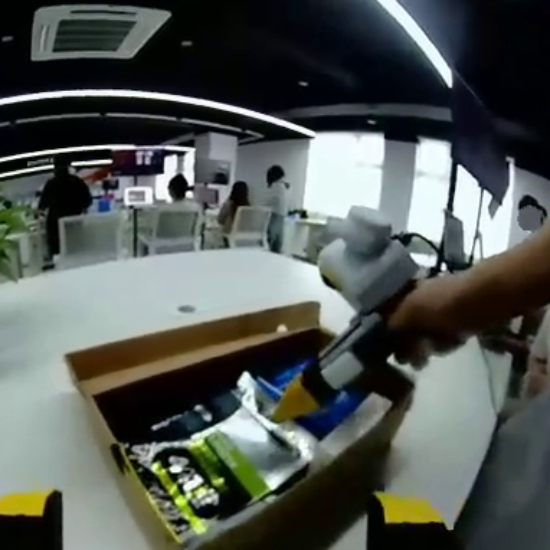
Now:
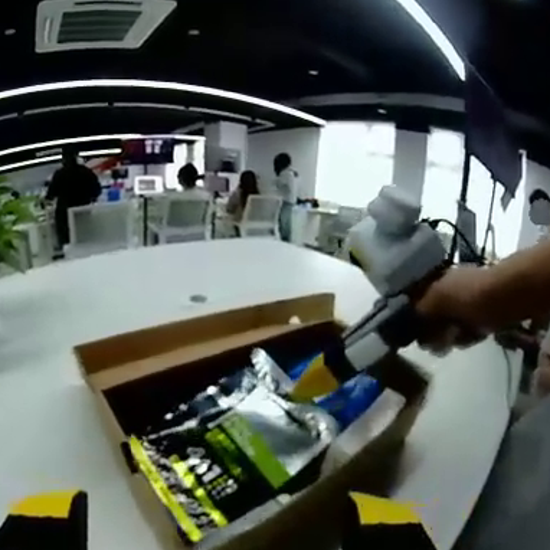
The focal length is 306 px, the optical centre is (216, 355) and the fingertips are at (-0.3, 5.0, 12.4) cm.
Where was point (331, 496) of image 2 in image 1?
[316, 495]
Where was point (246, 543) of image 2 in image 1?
[237, 539]
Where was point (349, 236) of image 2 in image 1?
[321, 258]
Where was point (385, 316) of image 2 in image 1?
[359, 334]
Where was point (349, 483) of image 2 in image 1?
[334, 484]
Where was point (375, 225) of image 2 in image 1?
[344, 246]
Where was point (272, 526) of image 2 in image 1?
[260, 523]
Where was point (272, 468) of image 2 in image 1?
[253, 481]
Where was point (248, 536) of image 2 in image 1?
[238, 531]
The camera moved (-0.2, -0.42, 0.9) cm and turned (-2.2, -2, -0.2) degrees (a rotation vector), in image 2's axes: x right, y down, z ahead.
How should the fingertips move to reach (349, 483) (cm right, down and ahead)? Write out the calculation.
Match in image 1: (334, 484)
Lens distortion: noticeable, but triangulation still works here
Corrected for the turn = (334, 484) rotated by (2.2, 2, 0.2) degrees = (344, 473)
Parallax in y = 473 - 483 = -10 px
Pixels from centre = 473 - 355 = 118 px
Depth = (focal length × move down - pixels from centre × move ahead) / parallax = (306 × (-0.42) - 118 × 0.9) / (-10) = (-128.52 - 106.2) / (-10) = -234.72 / (-10) = 23.5 cm
Right of the camera ≈ 11.7 cm
Down from the camera ≈ 11.3 cm
Offset = (right, down, depth) - fingertips = (11.7, 11.3, 23.5) - (-0.3, 5.0, 12.4) = (12.0, 6.3, 11.1) cm
Between the fingers? no
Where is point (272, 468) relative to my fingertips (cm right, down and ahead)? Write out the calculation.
Match in image 1: (253, 481)
Lens distortion: small
Corrected for the turn = (253, 481) rotated by (2.2, 2, 0.2) degrees = (263, 468)
Parallax in x = 263 - 272 = -9 px, too small to triangulate
Depth by eye ≈ 23.3 cm
Right of the camera ≈ 4.6 cm
Down from the camera ≈ 9.2 cm
Offset = (right, down, depth) - fingertips = (4.6, 9.2, 23.3) - (-0.3, 5.0, 12.4) = (4.9, 4.2, 10.9) cm
Between the fingers? no
